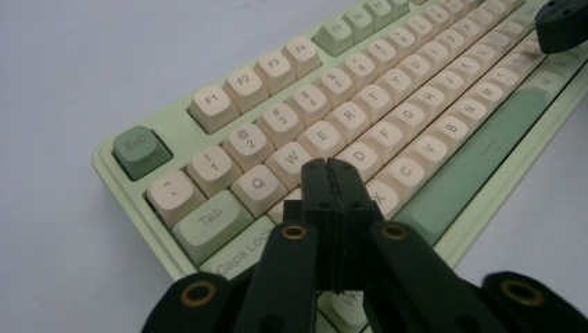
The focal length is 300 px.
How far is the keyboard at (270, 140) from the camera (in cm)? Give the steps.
Actual span ~ 23.6 cm
Edge pixels: (95, 150), (560, 124)
Span in the image = sqrt((560 - 95)**2 + (150 - 124)**2) = 466 px
Depth = focal length * actual span / span in the image = 300 * 23.6 / 466 = 15.2 cm
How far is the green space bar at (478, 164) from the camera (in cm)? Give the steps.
Actual span ~ 1.8 cm
Edge pixels: (460, 147), (489, 175)
Span in the image = sqrt((489 - 460)**2 + (175 - 147)**2) = 40 px
Depth = focal length * actual span / span in the image = 300 * 1.8 / 40 = 13.5 cm
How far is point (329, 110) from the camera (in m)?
0.150
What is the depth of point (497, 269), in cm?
13.9
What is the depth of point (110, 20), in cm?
23.2
